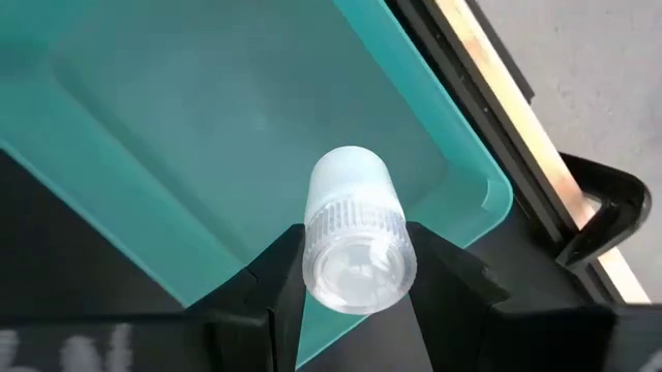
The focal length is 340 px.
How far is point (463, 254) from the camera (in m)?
0.080
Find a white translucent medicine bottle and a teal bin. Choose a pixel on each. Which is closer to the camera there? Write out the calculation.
White translucent medicine bottle: at (359, 257), depth ≈ 8.8 cm
Teal bin: at (180, 102), depth ≈ 23.0 cm
Compare the depths: 8.8 < 23.0
Answer: white translucent medicine bottle
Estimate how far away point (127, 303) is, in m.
0.270
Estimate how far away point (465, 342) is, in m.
0.067
